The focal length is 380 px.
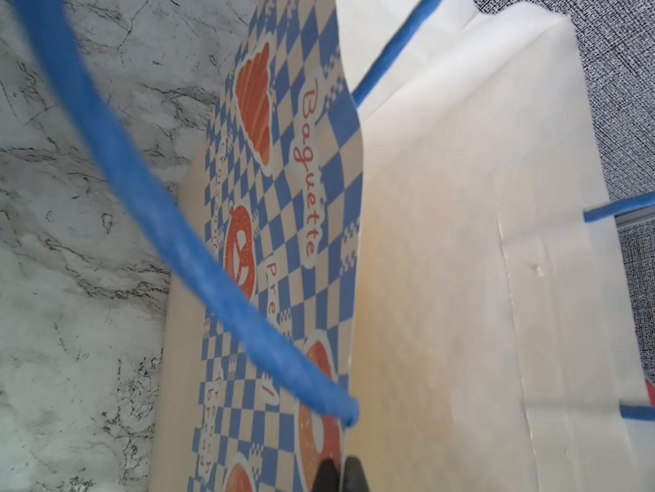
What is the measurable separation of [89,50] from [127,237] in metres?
0.158

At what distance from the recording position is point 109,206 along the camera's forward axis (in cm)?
31.2

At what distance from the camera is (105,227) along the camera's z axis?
0.306 metres

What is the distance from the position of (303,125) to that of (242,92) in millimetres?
62

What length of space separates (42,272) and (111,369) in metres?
0.082

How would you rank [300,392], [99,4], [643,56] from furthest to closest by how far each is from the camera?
[643,56]
[99,4]
[300,392]

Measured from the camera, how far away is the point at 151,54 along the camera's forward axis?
1.202ft

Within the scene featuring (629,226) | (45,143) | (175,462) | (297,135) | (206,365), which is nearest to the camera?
(297,135)

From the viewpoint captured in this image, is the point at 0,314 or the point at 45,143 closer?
the point at 0,314

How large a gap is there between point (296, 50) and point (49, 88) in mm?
298

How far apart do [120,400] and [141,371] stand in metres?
0.023

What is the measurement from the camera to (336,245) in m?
0.088

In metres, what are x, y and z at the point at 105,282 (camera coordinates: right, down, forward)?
(-0.172, 0.027, 0.296)

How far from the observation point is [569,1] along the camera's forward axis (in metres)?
0.511

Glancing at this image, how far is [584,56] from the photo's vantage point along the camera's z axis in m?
0.575

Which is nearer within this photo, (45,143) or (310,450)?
(310,450)

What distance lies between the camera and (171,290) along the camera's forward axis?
314 mm

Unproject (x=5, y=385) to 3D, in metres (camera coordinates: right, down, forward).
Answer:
(-0.213, 0.087, 0.251)

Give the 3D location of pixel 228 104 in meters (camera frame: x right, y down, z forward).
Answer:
(-0.044, -0.058, 0.171)

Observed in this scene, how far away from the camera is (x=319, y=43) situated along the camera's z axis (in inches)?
4.02

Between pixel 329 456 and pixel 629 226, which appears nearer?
pixel 329 456

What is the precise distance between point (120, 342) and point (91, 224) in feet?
0.295

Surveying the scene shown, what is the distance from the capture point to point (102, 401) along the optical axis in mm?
276
